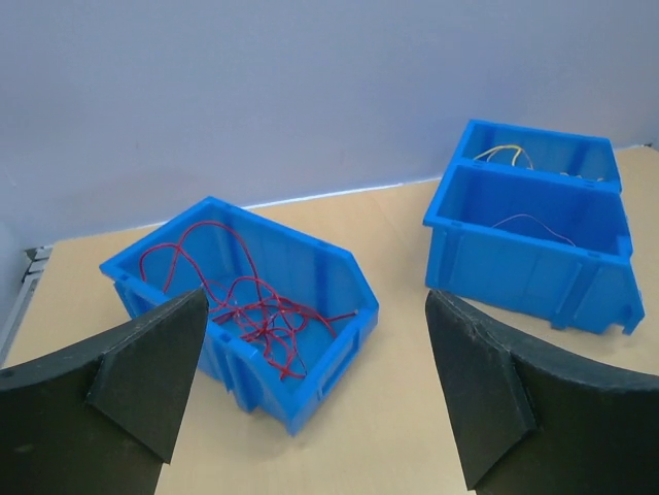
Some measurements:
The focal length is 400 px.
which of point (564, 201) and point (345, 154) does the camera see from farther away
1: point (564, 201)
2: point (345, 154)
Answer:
2: point (345, 154)
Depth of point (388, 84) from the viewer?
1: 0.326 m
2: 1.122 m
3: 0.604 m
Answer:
3: 0.604 m
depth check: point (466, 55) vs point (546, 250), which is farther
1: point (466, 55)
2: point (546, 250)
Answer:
1: point (466, 55)
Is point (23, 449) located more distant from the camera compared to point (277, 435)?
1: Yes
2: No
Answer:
2: No
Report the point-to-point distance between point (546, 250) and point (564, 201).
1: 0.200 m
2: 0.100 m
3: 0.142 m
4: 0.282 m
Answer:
3: 0.142 m
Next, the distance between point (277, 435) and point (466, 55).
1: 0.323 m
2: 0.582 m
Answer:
2: 0.582 m
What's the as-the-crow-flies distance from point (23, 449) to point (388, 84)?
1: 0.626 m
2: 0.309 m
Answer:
1: 0.626 m
